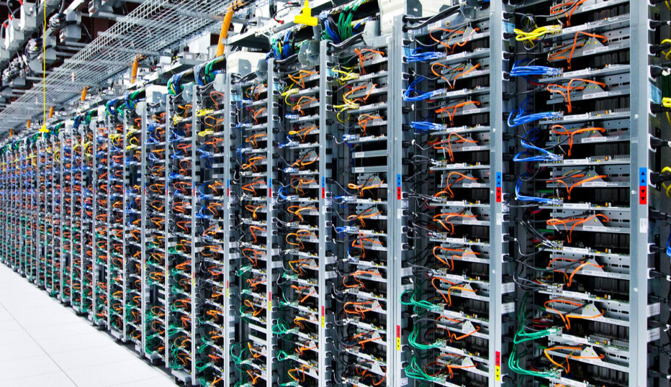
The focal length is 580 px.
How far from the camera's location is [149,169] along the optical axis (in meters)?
5.04

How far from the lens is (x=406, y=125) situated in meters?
2.65

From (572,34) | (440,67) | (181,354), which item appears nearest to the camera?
(572,34)

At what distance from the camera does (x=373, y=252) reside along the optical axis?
295 centimetres

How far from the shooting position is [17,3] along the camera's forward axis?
10.00m

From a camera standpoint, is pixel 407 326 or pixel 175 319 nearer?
pixel 407 326

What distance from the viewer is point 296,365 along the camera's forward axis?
3.40 meters

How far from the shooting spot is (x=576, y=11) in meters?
2.09

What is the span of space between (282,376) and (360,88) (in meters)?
1.79

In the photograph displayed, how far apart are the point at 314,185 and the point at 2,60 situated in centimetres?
643

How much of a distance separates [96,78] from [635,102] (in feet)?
22.6

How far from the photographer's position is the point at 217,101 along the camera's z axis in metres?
4.14

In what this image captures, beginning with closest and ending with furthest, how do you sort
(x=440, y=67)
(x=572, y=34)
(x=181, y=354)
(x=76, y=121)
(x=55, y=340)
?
1. (x=572, y=34)
2. (x=440, y=67)
3. (x=181, y=354)
4. (x=55, y=340)
5. (x=76, y=121)

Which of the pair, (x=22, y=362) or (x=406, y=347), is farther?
(x=22, y=362)

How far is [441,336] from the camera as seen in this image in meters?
2.62

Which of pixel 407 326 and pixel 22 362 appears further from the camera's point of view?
pixel 22 362

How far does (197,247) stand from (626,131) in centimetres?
309

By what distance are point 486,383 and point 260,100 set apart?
2203 mm

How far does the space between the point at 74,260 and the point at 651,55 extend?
22.3 ft

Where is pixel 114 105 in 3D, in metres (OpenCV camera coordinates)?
(-2.26, -0.89, 5.82)

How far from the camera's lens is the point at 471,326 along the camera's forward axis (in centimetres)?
240

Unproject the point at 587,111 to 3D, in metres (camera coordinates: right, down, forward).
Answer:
(0.92, -0.30, 2.17)

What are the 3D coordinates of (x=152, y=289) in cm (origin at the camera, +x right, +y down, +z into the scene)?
(-167, 88, 513)
